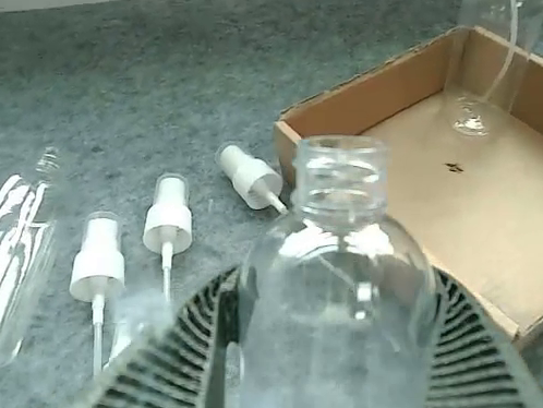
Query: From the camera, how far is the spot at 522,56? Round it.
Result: 25 cm.
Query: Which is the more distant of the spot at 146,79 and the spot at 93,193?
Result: The spot at 146,79.
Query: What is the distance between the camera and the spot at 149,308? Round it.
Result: 24 cm.
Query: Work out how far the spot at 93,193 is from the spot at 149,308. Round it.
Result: 9 cm.
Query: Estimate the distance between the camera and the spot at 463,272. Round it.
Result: 23 cm.
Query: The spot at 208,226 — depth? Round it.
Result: 27 cm.
